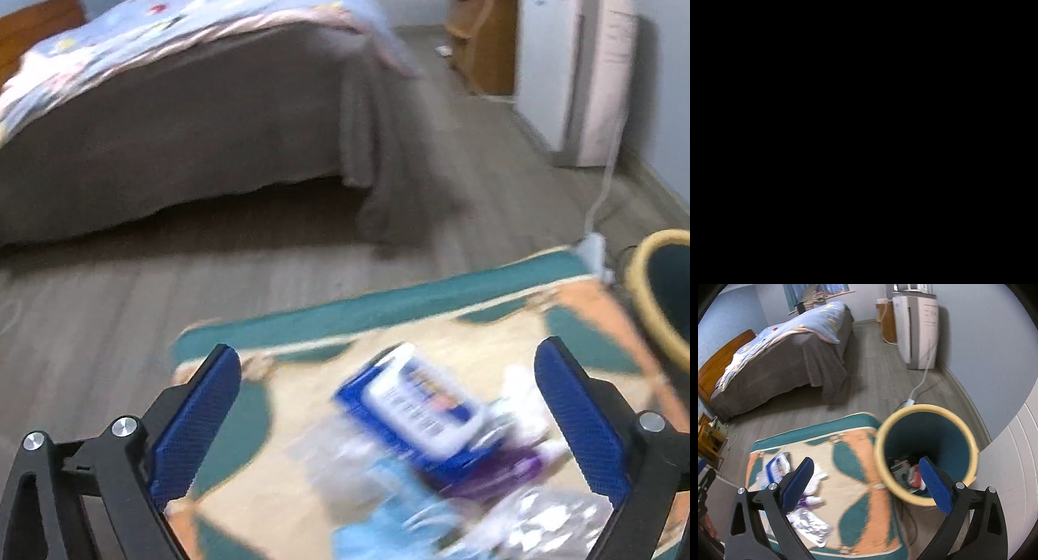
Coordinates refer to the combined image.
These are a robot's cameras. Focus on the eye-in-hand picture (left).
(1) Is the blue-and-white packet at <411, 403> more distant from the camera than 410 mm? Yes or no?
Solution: no
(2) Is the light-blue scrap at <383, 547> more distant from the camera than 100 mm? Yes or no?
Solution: yes
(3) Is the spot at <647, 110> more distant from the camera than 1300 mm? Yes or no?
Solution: no
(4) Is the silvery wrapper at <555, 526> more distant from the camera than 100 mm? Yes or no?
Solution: yes
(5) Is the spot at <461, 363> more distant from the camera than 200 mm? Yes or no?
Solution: yes
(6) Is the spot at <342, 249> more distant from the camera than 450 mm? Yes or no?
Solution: yes
